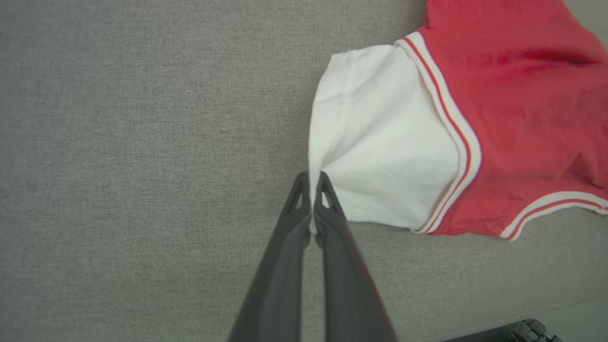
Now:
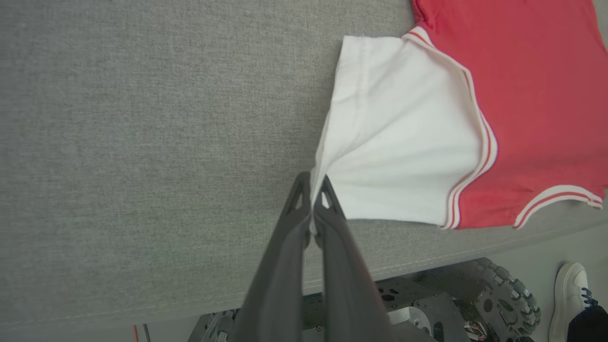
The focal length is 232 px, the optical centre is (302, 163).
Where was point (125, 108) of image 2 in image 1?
[124, 224]
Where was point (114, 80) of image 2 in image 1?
[116, 201]
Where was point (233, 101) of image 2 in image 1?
[211, 210]
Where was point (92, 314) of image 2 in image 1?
out of view
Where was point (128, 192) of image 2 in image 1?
[127, 293]
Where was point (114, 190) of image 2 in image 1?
[116, 291]
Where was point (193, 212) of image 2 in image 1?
[179, 308]
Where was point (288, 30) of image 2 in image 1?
[260, 139]
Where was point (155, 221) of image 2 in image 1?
[148, 316]
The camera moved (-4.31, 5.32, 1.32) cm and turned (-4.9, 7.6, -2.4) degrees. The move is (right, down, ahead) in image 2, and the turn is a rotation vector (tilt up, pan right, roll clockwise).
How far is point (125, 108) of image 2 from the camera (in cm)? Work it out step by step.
In image 1: (124, 224)
Lens distortion: small
Without the rotation = (124, 224) rotated by (4.9, -7.6, 2.4) degrees = (71, 200)
Shift in y = 200 - 108 = 92 px
Pixels from centre = 200 - 163 = 37 px
Depth = (focal length * move down - pixels from centre * move ahead) / shift = (232 * 5.32 - 37 * 1.32) / 92 = (1234.24 - 48.84) / 92 = 1185.4 / 92 = 12.9 cm
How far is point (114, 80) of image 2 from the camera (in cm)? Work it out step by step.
In image 1: (116, 201)
Lens distortion: small
Without the rotation = (116, 201) rotated by (4.9, -7.6, 2.4) degrees = (60, 175)
Shift in y = 175 - 80 = 95 px
Pixels from centre = 175 - 163 = 12 px
Depth = (focal length * move down - pixels from centre * move ahead) / shift = (232 * 5.32 - 12 * 1.32) / 95 = (1234.24 - 15.84) / 95 = 1218.4 / 95 = 12.8 cm
